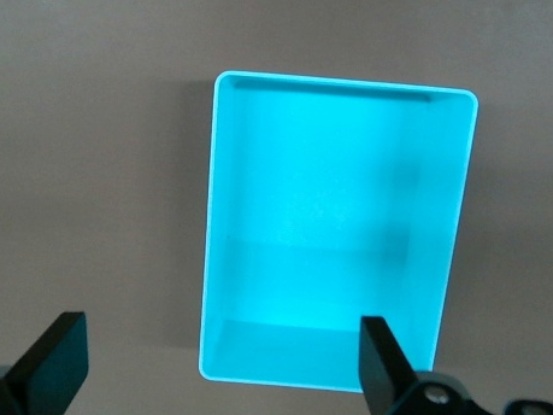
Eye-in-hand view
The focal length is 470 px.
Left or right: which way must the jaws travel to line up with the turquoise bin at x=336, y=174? Right
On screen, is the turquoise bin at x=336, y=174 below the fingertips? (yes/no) No
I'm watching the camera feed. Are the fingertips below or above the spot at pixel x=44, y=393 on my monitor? Above
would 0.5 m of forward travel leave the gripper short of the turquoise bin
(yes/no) No
